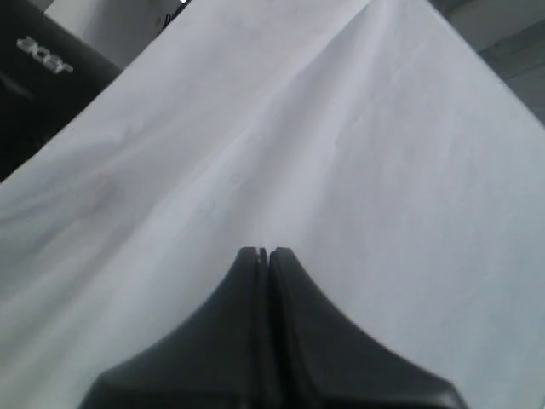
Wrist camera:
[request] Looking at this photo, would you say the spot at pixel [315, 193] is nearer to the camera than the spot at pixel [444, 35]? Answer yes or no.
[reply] yes
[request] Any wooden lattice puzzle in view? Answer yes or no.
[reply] no
